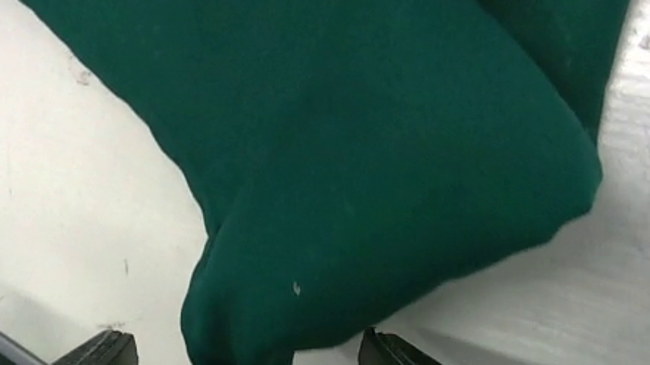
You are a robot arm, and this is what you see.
How far is the fingertip position from the green cloth located at (468,39), in centimeters? Reply in plain English.
My estimate: 8.8 centimeters.
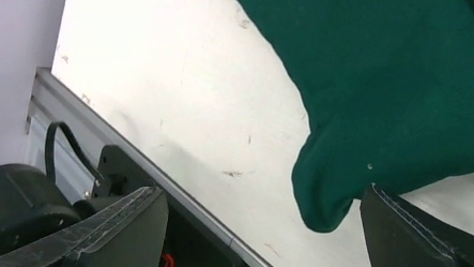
How far is the fingertip position from the green cloth located at (422,10), in centimeters? Reply in plain English.
My estimate: 11.4 centimeters.
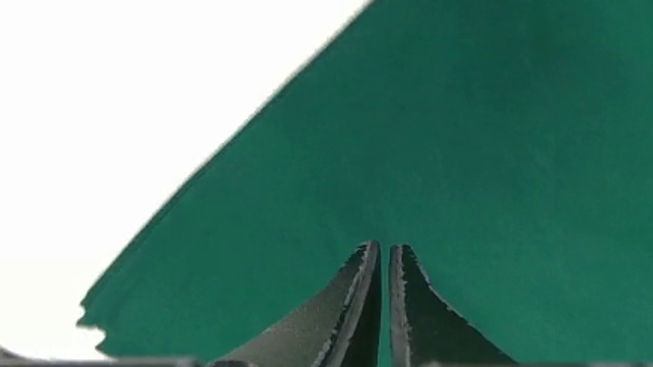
How far is the fingertip position from the green cloth located at (613,104), in centimeters? Reply in plain English.
My estimate: 9.1 centimeters.
